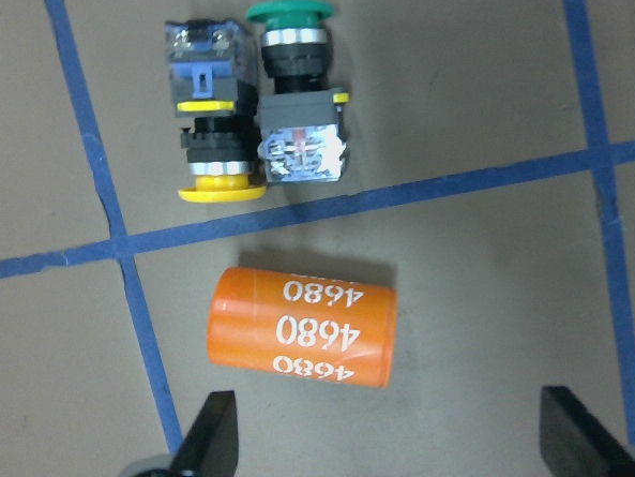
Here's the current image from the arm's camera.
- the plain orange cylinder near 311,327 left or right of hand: left
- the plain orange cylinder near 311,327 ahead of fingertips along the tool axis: 51 millimeters
